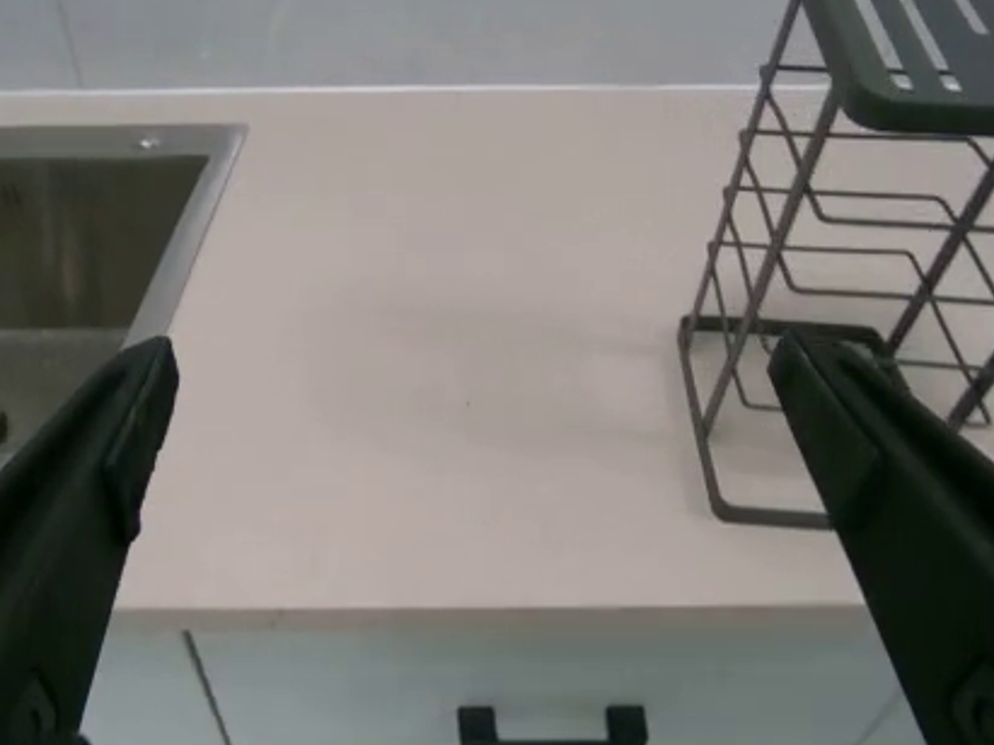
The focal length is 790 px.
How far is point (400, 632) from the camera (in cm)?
35.5
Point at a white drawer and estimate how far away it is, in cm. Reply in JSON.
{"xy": [760, 690], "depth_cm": 38.7}
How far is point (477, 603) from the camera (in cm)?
33.5
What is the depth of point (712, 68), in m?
0.75
